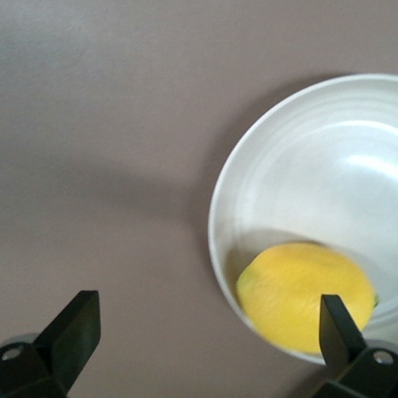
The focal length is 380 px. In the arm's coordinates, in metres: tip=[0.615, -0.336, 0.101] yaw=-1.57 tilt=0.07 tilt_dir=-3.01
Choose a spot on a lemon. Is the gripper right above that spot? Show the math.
Lemon: at (304, 295)
Going straight down, the gripper lands at: (216, 247)
Offset right in the picture ≈ 0.051 m
Offset up in the picture ≈ -0.017 m
Picture right, in the arm's axes = (cos(yaw), sin(yaw)) = (cos(-1.57), sin(-1.57)) = (0.001, -1.000)
Picture up, in the arm's axes = (-sin(yaw), cos(yaw)) = (1.000, 0.001)
Move = offset right × picture right + offset up × picture up = 0.051 × (0.001, -1.000) + (-0.017) × (1.000, 0.001) = (-0.017, -0.051) m
New position = tip + move = (0.615, -0.336) + (-0.017, -0.051) = (0.598, -0.387) m
Distance to move = √((-0.017)² + (-0.051)²) = 0.054 m
Lined up (within 0.02 m)? 0.054 ≥ 0.02, so no
